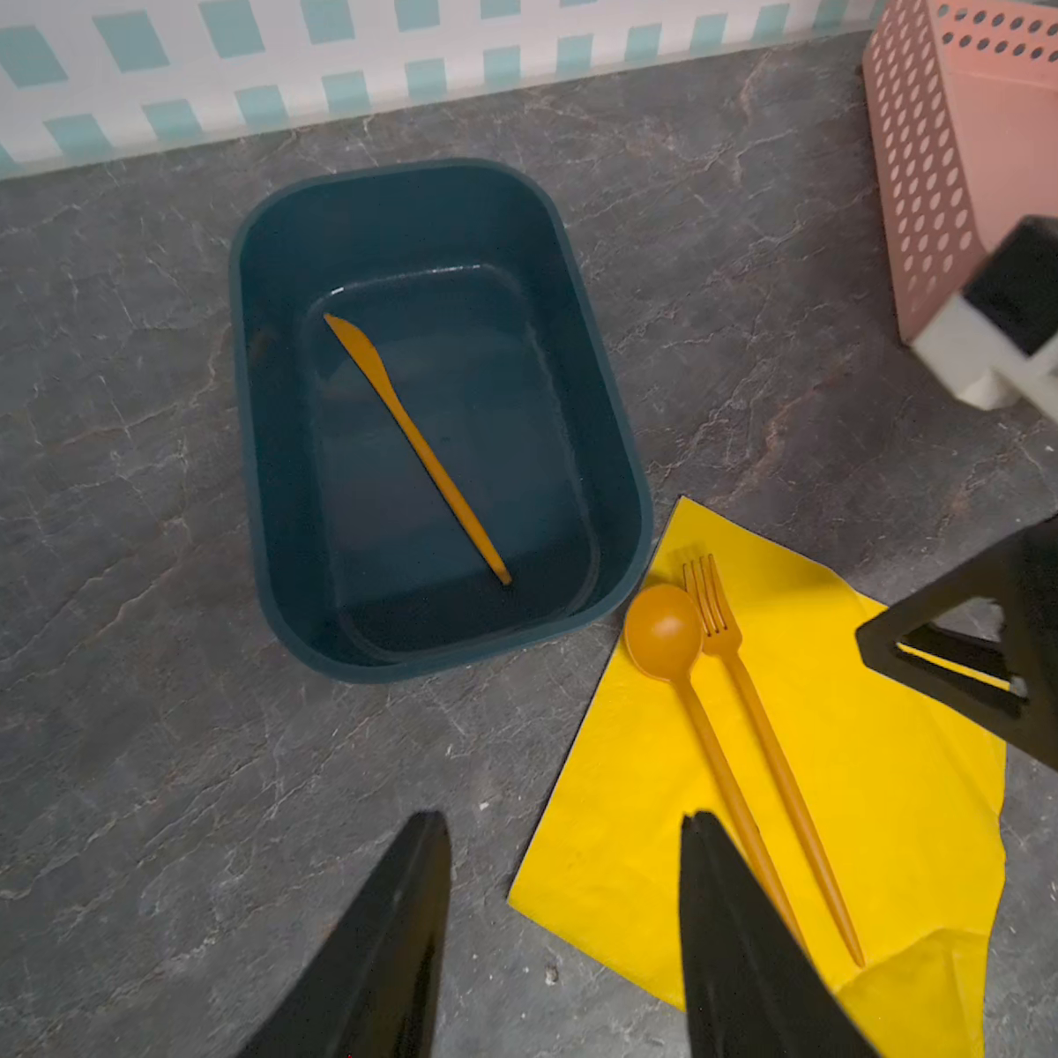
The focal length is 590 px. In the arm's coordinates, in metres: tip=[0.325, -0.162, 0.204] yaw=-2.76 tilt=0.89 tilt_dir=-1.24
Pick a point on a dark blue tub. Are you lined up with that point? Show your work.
Dark blue tub: pixel (428, 251)
Going straight down, the gripper lands at: (526, 816)
Error right in the image: about -0.064 m
Error up in the image: about 0.284 m
Image right, in the arm's axes = (cos(yaw), sin(yaw)) = (cos(-2.76), sin(-2.76)) = (-0.928, -0.372)
Image up, in the arm's axes = (-sin(yaw), cos(yaw)) = (0.372, -0.928)
Move = error right * image right + error up * image up = -0.064 * (-0.928, -0.372) + 0.284 * (0.372, -0.928) = (0.165, -0.240) m
Target = tip + move = (0.325, -0.162) + (0.165, -0.240) = (0.490, -0.402) m
Length of the move = sqrt(0.165^2 + (-0.240)^2) = 0.291 m
Lined up (within 0.02 m)? 0.291 >= 0.02, so no
